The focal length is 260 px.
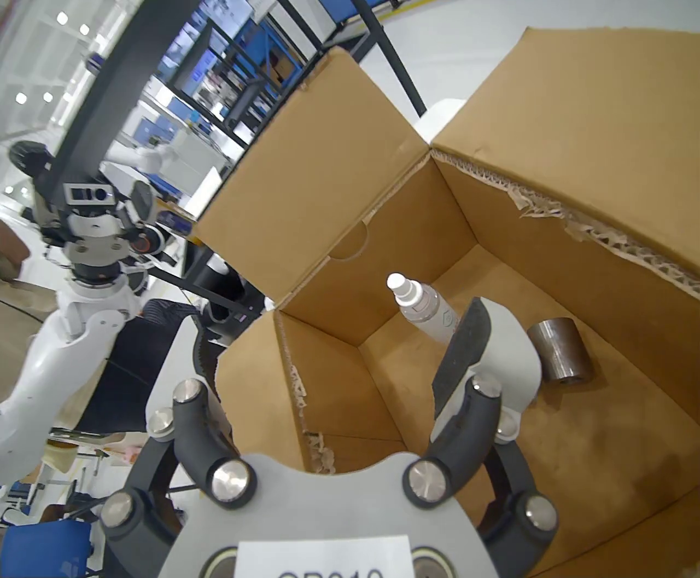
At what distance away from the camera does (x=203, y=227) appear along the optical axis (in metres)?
0.279

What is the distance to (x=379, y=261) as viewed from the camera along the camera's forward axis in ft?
1.049

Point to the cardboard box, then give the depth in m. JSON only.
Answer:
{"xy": [573, 137], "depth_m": 0.155}

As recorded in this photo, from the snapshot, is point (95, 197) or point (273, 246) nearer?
point (273, 246)

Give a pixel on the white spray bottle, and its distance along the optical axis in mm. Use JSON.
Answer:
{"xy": [420, 306], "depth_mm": 242}

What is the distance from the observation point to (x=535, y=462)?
216mm

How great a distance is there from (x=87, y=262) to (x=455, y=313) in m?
0.459

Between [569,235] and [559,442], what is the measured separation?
17.5cm

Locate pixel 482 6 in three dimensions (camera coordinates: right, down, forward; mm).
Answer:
(981, -1952, 1654)

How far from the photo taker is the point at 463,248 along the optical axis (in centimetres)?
34.2

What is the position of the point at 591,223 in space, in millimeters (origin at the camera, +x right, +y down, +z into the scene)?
(139, -35, 139)

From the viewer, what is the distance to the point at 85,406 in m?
0.574

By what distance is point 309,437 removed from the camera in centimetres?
20.1

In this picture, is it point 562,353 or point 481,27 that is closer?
point 562,353

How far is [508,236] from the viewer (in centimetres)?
24.6

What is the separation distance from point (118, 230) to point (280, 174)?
24.0 cm

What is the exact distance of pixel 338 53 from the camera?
0.225 meters

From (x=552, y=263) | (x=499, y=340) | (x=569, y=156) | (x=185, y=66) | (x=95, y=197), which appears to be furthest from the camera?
(x=185, y=66)

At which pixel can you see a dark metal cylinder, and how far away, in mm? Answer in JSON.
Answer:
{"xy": [560, 350], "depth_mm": 217}

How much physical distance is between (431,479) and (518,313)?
27.8 cm
